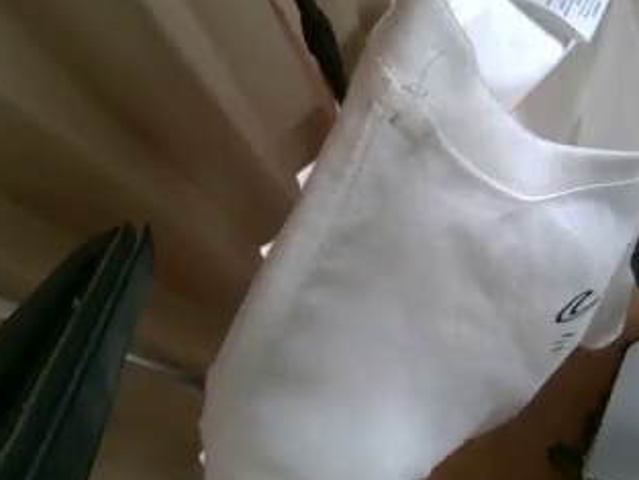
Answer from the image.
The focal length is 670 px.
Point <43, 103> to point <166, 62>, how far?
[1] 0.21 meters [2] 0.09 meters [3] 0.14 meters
1
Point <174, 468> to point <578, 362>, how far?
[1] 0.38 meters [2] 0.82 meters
2
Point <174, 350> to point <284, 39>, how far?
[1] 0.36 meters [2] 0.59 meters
2
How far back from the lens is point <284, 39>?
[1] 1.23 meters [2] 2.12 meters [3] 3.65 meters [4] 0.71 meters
1
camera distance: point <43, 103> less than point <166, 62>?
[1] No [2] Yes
2
